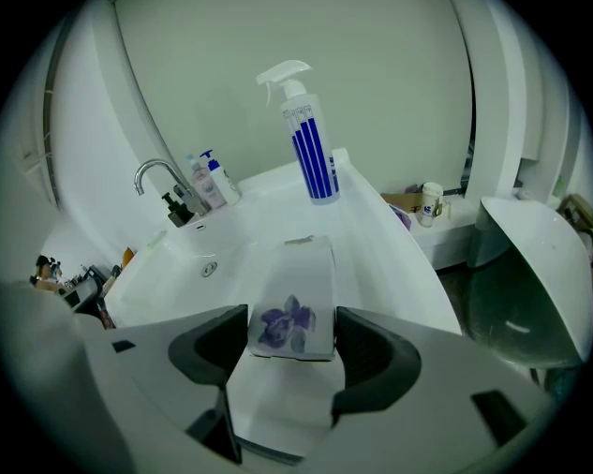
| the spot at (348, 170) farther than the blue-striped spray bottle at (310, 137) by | 0.115m |
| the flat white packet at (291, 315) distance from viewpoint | 0.085m |
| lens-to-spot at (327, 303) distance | 0.088m |
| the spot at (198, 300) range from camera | 0.360m |
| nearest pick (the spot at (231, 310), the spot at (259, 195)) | the spot at (231, 310) |
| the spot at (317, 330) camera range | 0.078m |
